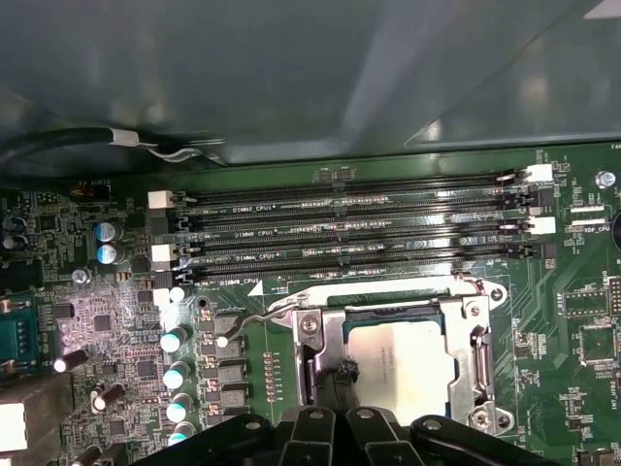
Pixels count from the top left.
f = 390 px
Input: What's the distance from my viewpoint to the cpu at column 400, row 364 (mm)? No need to be exact.
Output: About 159 mm from the camera.
Input: Along the viewing direction, how far away is the spot at pixel column 523, row 111 (mm)? No need to be exact.
Output: It's roughly 118 mm from the lens.
Input: Determine whether the spot at pixel column 217, row 71 is positioned farther from the camera than the spot at pixel column 514, row 155.
Output: no
Input: the spot at pixel column 420, row 287 or the spot at pixel column 410, row 109 nearer to camera
Output: It's the spot at pixel column 410, row 109.
Input: Please report the distance between the lens and the spot at pixel column 17, row 433. Measure in mm. No need to be exact.
Output: About 134 mm.
